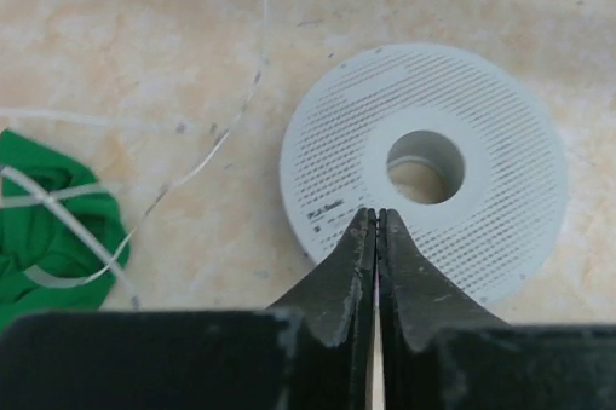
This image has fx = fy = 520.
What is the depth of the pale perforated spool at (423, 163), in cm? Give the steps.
Actual size ≈ 19.8 cm
Edge pixels: (287, 131), (566, 198)
Size in the image = √((566 - 287)² + (198 - 131)²) = 287 px
Distance from the camera = focal length · actual size / size in the image = 520 · 19.8 / 287 = 35.9 cm
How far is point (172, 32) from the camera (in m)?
0.461
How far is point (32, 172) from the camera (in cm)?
37.0
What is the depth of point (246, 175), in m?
0.418
